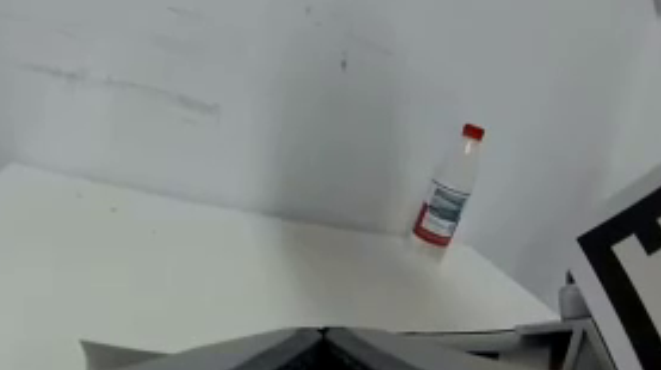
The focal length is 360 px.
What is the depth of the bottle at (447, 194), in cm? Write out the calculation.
Real size ≈ 19.1 cm
Edges: (429, 241), (474, 128)
Size in pixels = √((474 - 429)² + (241 - 128)²) = 122 px
Depth = focal length · real size / size in pixels = 360 · 19.1 / 122 = 56.4 cm
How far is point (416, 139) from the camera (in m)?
0.620
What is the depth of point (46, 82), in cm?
43.0
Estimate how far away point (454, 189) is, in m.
0.532
